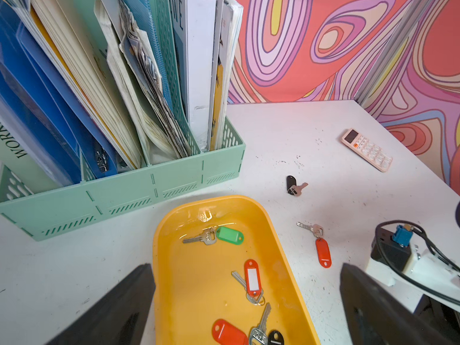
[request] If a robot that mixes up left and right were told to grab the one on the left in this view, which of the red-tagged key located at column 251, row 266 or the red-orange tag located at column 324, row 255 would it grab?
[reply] the red-orange tag
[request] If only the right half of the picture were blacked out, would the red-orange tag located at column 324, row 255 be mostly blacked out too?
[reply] yes
